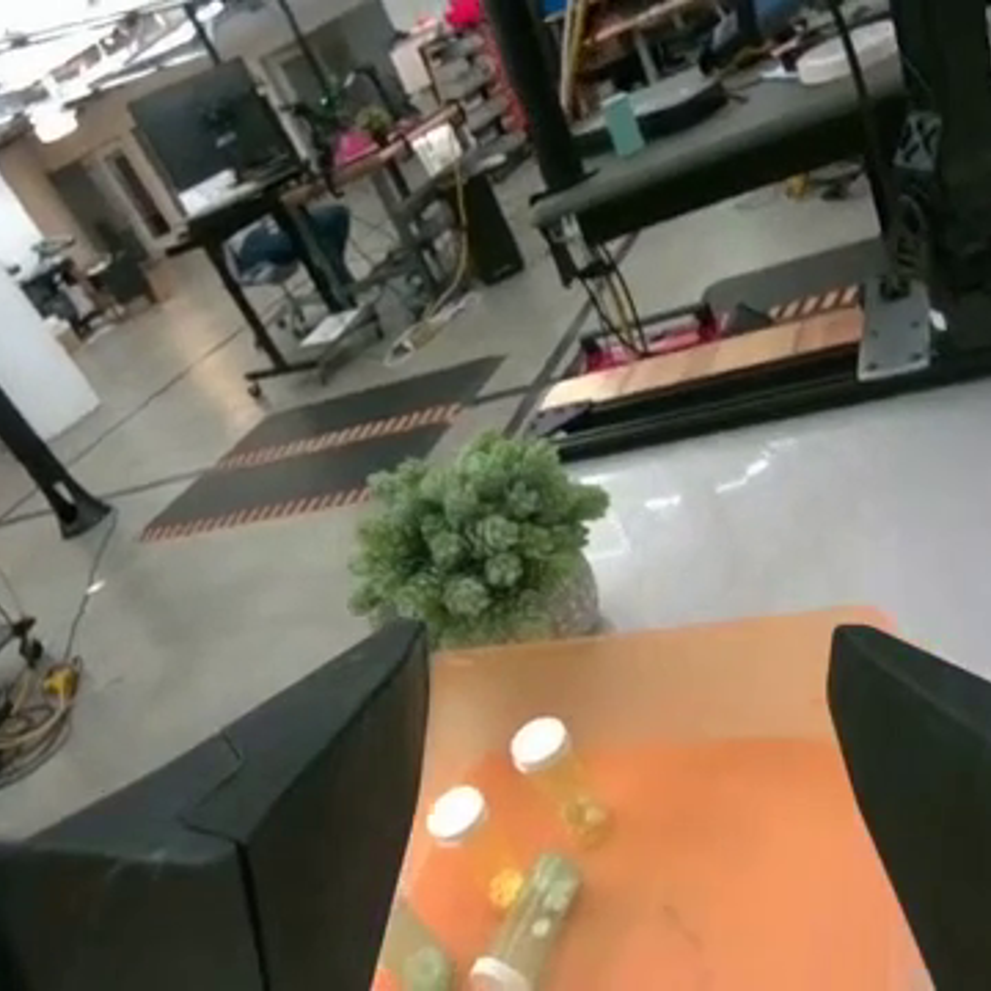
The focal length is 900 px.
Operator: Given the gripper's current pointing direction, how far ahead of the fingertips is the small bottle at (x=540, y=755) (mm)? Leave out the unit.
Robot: 236
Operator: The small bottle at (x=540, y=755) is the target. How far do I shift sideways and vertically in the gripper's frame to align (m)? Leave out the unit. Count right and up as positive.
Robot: -0.016, -0.183
